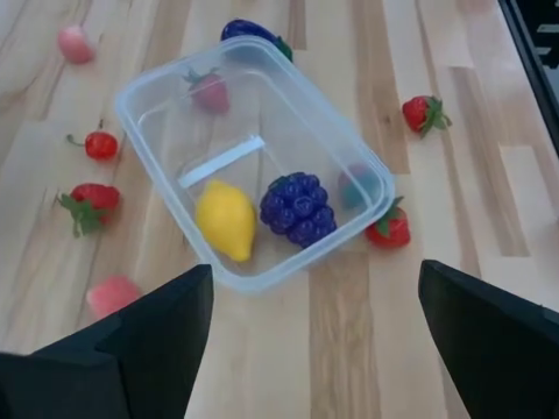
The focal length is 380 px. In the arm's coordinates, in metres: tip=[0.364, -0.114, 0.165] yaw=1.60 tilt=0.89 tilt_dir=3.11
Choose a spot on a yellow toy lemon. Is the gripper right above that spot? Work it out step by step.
Yellow toy lemon: at (225, 211)
Going straight down, the gripper lands at: (278, 370)
Gap right in the image ≈ -0.039 m
Gap up in the image ≈ 0.097 m
Image right, in the arm's axes = (cos(yaw), sin(yaw)) = (cos(1.60), sin(1.60)) = (-0.029, 1.000)
Image up, in the arm's axes = (-sin(yaw), cos(yaw)) = (-1.000, -0.029)
Move = gap right * image right + gap up * image up = -0.039 * (-0.029, 1.000) + 0.097 * (-1.000, -0.029) = (-0.096, -0.042) m
New position = tip + move = (0.364, -0.114) + (-0.096, -0.042) = (0.268, -0.156) m
Length of the move = sqrt((-0.096)^2 + (-0.042)^2) = 0.105 m
Lined up (within 0.02 m)? 0.105 >= 0.02, so no
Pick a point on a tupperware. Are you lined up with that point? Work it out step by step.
Tupperware: at (282, 134)
Going straight down, the gripper lands at: (278, 370)
Gap right in the image ≈ 0.001 m
Gap up in the image ≈ 0.177 m
Image right, in the arm's axes = (cos(yaw), sin(yaw)) = (cos(1.60), sin(1.60)) = (-0.029, 1.000)
Image up, in the arm's axes = (-sin(yaw), cos(yaw)) = (-1.000, -0.029)
Move = gap right * image right + gap up * image up = 0.001 * (-0.029, 1.000) + 0.177 * (-1.000, -0.029) = (-0.177, -0.004) m
New position = tip + move = (0.364, -0.114) + (-0.177, -0.004) = (0.187, -0.118) m
Length of the move = sqrt((-0.177)^2 + (-0.004)^2) = 0.177 m
Lined up (within 0.02 m)? 0.177 >= 0.02, so no
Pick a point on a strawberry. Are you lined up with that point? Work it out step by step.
Strawberry: at (424, 115)
Going straight down, the gripper lands at: (278, 370)
Gap right in the image ≈ 0.127 m
Gap up in the image ≈ 0.203 m
Image right, in the arm's axes = (cos(yaw), sin(yaw)) = (cos(1.60), sin(1.60)) = (-0.029, 1.000)
Image up, in the arm's axes = (-sin(yaw), cos(yaw)) = (-1.000, -0.029)
Move = gap right * image right + gap up * image up = 0.127 * (-0.029, 1.000) + 0.203 * (-1.000, -0.029) = (-0.207, 0.121) m
New position = tip + move = (0.364, -0.114) + (-0.207, 0.121) = (0.157, 0.007) m
Length of the move = sqrt((-0.207)^2 + 0.121^2) = 0.240 m
Lined up (within 0.02 m)? 0.240 >= 0.02, so no
